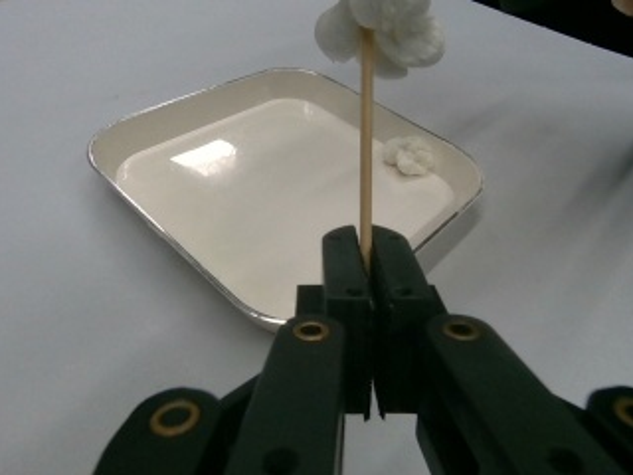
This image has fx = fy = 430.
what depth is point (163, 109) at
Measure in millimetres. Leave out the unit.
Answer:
220
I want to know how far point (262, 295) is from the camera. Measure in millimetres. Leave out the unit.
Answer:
166
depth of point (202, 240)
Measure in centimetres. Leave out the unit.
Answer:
18.2
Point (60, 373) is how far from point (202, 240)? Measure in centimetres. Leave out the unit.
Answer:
7.1
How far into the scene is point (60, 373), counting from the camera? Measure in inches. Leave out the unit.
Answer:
5.4
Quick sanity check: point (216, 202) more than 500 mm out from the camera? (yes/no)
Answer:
no
